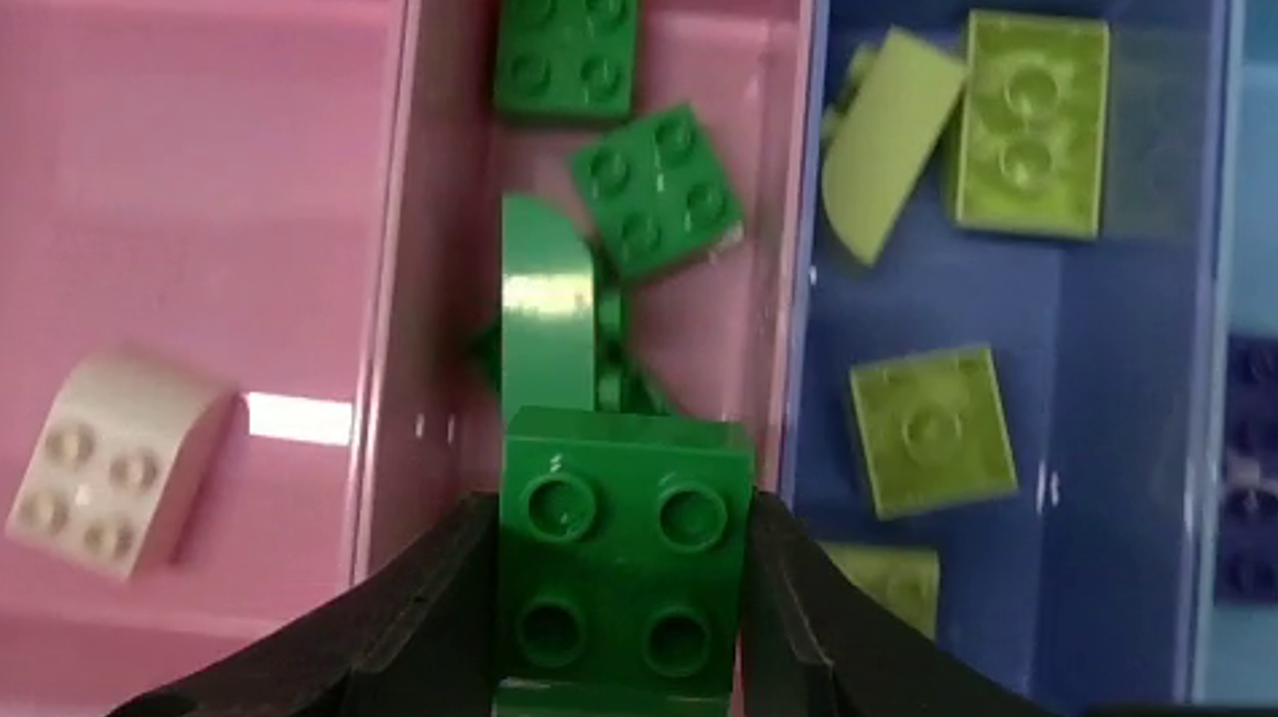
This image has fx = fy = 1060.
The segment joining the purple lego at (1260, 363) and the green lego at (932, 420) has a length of 7.9 cm.
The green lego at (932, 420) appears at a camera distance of 23.2 cm.
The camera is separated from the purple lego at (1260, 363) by 24.1 cm.
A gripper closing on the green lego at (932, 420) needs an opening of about 3.1 cm.
